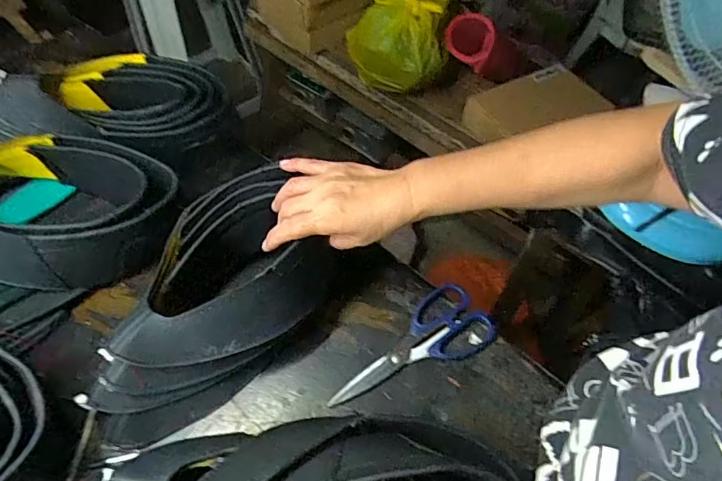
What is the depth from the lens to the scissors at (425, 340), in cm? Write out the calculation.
Opposite edges: (331, 397), (497, 335)
Physical size across the view ≈ 18.7 cm
Size in pixels = √((497 - 331)² + (397 - 335)²) = 177 px
Focal length ≈ 480 px
Distance from the camera = focal length · physical size / size in pixels = 480 · 18.7 / 177 = 50.7 cm
